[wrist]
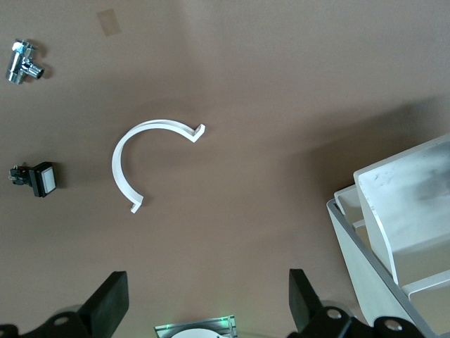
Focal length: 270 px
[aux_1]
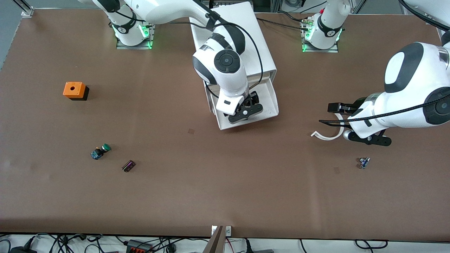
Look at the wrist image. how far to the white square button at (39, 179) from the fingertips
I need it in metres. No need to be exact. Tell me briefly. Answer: Approximately 0.39 meters.
